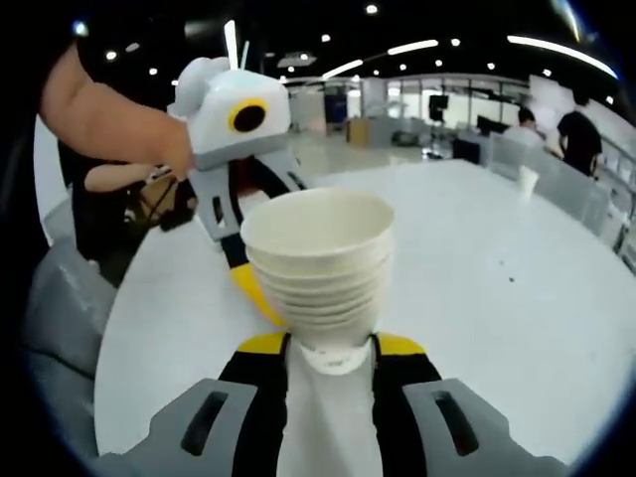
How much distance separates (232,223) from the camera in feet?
0.496

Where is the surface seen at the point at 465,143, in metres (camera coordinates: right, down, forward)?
(2.659, -1.911, 3.115)

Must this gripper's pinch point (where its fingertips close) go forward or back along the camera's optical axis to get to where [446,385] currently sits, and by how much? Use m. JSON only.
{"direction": "back", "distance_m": 0.072}

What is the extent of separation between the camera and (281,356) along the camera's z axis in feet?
0.275

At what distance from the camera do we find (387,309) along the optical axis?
20.4 cm

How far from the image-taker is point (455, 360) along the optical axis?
0.468 feet

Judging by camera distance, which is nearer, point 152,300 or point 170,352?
point 170,352

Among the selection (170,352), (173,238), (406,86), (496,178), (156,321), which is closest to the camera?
(170,352)

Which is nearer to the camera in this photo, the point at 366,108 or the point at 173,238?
the point at 173,238

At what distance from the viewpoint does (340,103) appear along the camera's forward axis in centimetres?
463.5

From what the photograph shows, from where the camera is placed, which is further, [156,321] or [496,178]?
[496,178]

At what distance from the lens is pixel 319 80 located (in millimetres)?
4475

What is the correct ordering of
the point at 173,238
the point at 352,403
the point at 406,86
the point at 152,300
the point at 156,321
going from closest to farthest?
the point at 352,403
the point at 156,321
the point at 152,300
the point at 173,238
the point at 406,86

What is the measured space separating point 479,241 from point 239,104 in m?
0.361

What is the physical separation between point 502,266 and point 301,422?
31.3 cm

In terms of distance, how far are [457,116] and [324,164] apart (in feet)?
11.759

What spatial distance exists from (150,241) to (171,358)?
0.348m

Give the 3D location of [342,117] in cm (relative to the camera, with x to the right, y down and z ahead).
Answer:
(37.2, -325.7, 482.2)

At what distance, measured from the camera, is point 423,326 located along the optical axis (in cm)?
18.0

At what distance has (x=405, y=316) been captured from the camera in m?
0.193

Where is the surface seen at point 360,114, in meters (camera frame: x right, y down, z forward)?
(0.821, -3.263, 4.647)

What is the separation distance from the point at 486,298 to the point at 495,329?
0.045 metres

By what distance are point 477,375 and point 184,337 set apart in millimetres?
299

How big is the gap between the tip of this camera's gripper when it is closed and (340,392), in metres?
0.065

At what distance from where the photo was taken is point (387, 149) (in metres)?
4.461

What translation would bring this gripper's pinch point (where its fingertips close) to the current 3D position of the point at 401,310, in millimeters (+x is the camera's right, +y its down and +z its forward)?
(65, 15, 72)

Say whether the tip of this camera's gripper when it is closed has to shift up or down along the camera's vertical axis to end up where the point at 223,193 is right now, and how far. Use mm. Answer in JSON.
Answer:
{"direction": "up", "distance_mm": 94}
